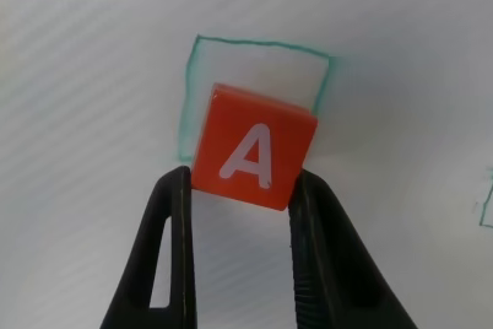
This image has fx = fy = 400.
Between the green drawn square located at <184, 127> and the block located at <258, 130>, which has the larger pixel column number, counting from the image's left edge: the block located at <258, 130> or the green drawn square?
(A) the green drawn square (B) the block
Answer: B
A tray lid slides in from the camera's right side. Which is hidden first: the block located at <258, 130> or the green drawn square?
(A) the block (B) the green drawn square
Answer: A
